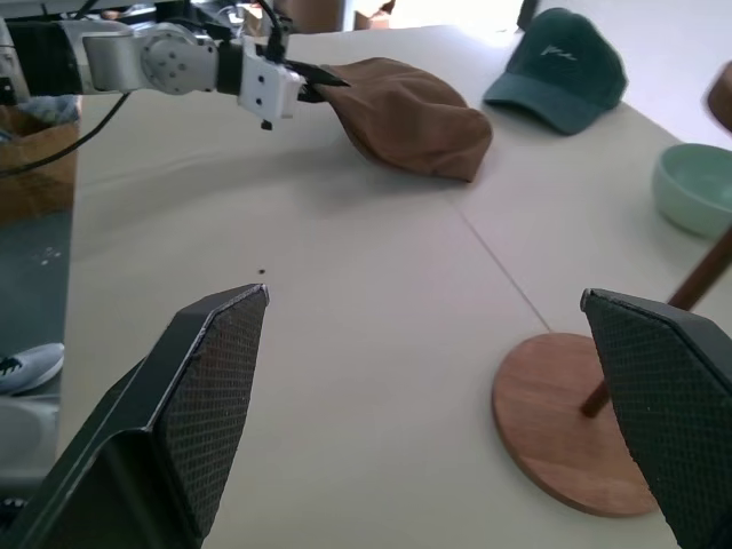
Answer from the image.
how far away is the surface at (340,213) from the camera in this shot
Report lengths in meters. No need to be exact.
0.47
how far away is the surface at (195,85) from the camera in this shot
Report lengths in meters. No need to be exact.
0.40
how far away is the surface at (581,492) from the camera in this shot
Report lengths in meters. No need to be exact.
0.29
